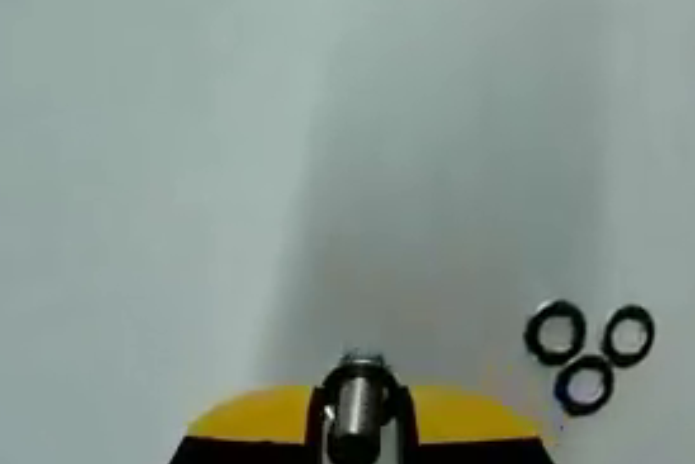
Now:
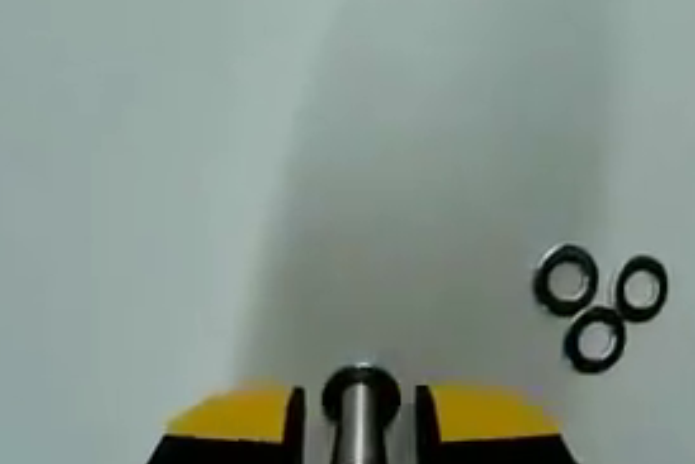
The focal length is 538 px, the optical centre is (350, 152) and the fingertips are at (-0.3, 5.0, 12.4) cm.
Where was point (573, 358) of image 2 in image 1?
[563, 402]
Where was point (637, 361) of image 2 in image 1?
[626, 399]
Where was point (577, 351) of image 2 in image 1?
[566, 395]
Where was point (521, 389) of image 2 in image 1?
[502, 396]
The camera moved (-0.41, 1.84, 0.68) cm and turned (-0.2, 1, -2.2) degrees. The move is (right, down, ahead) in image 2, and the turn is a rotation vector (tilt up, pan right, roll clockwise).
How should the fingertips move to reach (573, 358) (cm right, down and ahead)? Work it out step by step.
Same point in image 1: (563, 402)
Lens distortion: too large to triangulate
Depth by eye ≈ 13.3 cm
Right of the camera ≈ 6.2 cm
Down from the camera ≈ 5.8 cm
From the fingertips = (right, down, depth) − fingertips = (6.2, 5.8, 13.3) − (-0.3, 5.0, 12.4) = (6.5, 0.8, 0.9) cm
Between the fingers? no
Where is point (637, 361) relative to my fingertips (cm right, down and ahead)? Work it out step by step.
Same point in image 1: (626, 399)
Lens distortion: too large to triangulate
Depth by eye ≈ 13.3 cm
Right of the camera ≈ 8.4 cm
Down from the camera ≈ 6.1 cm
From the fingertips = (right, down, depth) − fingertips = (8.4, 6.1, 13.3) − (-0.3, 5.0, 12.4) = (8.7, 1.1, 0.9) cm
Between the fingers? no
